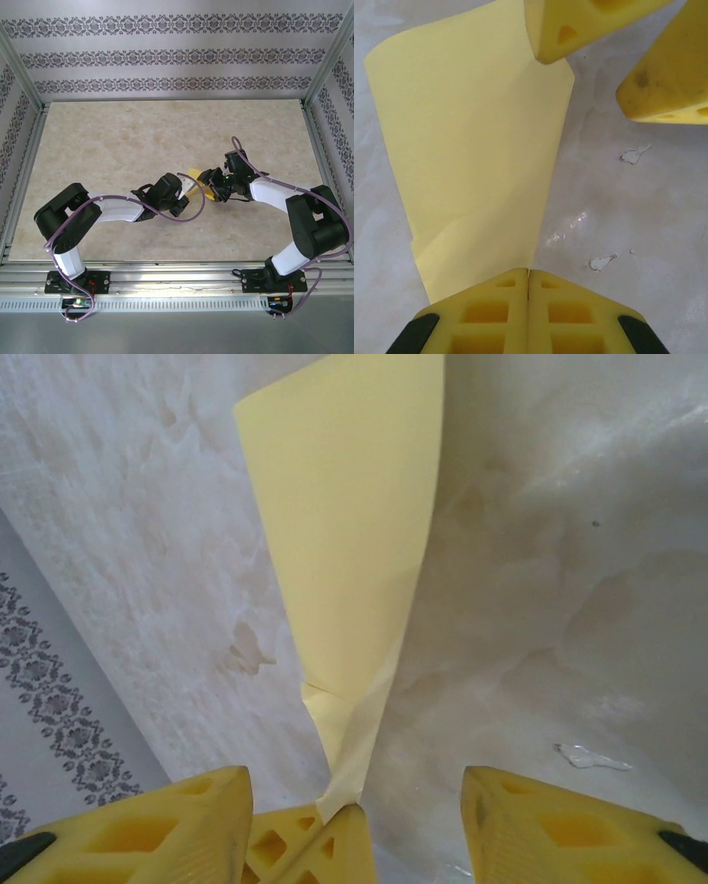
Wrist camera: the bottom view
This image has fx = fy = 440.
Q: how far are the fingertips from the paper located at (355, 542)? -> 6.7 cm
